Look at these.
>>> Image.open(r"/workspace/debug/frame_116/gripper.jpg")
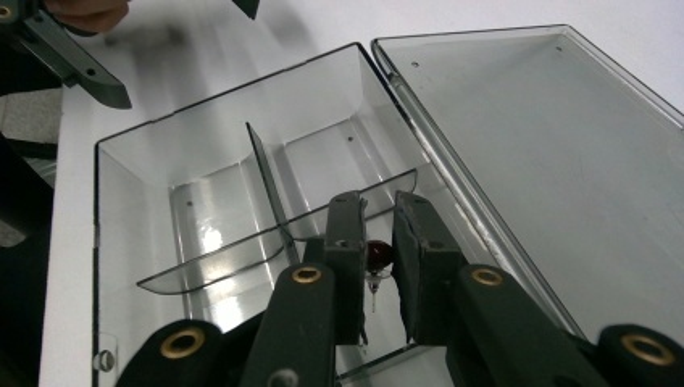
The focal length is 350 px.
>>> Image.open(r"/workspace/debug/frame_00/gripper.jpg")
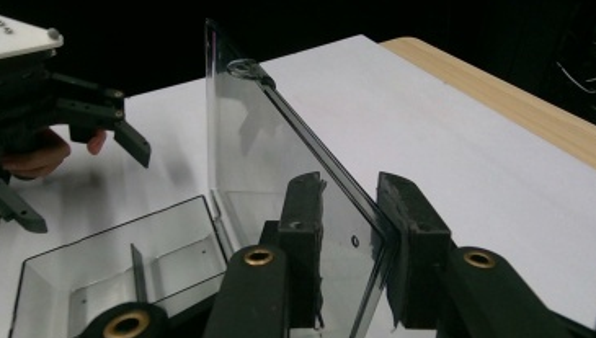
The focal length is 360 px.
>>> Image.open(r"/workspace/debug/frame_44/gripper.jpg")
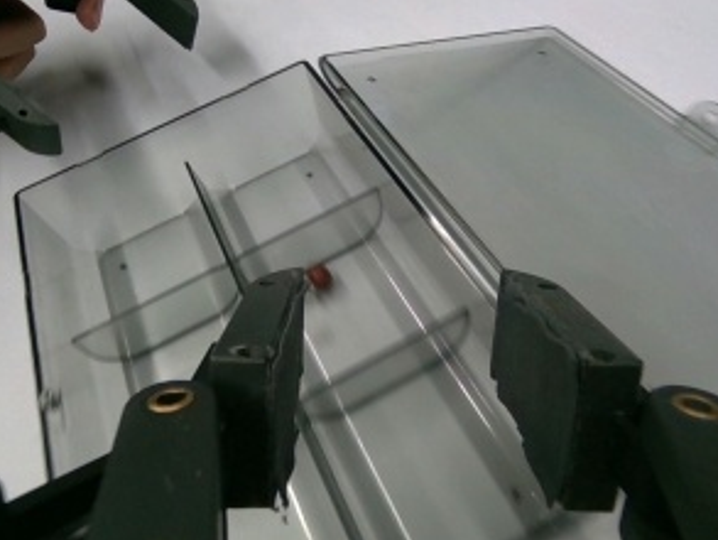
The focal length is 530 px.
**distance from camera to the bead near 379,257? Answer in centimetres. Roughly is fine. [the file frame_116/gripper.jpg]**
Approx. 9 cm.

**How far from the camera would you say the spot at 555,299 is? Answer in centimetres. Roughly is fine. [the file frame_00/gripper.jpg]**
Approx. 22 cm.

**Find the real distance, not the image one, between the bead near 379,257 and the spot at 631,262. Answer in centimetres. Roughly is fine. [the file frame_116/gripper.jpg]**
Approx. 11 cm.

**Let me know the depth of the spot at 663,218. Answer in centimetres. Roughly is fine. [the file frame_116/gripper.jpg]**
Approx. 14 cm.

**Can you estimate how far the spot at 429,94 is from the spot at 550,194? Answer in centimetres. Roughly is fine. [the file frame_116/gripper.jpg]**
Approx. 8 cm.

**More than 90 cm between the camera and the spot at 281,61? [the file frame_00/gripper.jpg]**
Nope.

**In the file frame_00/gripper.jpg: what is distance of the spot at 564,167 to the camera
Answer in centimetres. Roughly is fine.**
Approx. 31 cm.

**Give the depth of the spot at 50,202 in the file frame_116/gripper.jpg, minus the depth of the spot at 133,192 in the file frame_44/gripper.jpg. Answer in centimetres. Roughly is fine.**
18 cm.

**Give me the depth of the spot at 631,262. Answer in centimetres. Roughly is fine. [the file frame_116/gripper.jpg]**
Approx. 14 cm.

